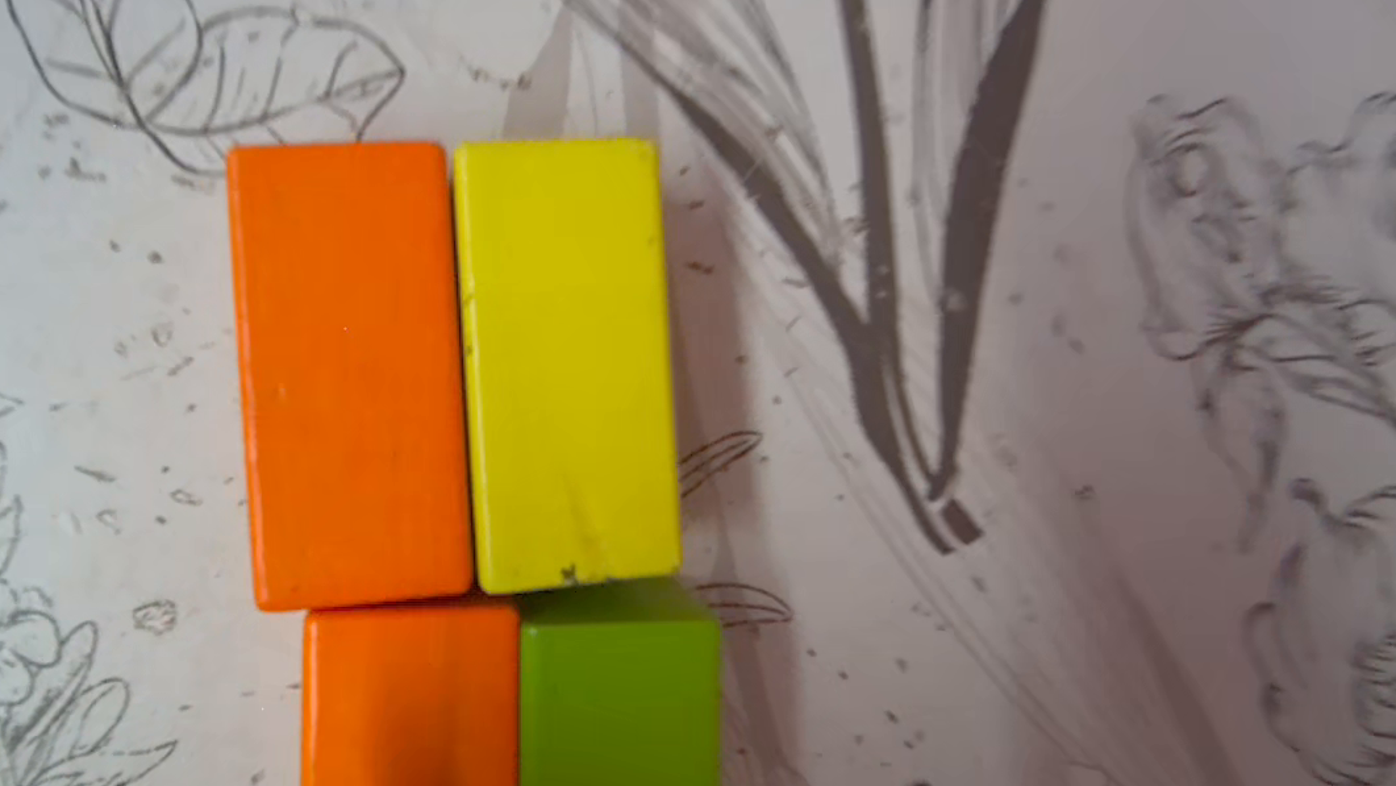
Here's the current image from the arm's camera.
Prompt: What displacement of the green brick near 617,648, in camera-frame left/right, up/down and forward/back, would make it coincide with the yellow block near 557,204?
Response: 0.9 centimetres left, then 5.9 centimetres up, then 0.2 centimetres back

Prompt: Is the yellow block near 557,204 too wide to fit in a gripper that opens to 1 centimetre? Return a boolean.
Response: true

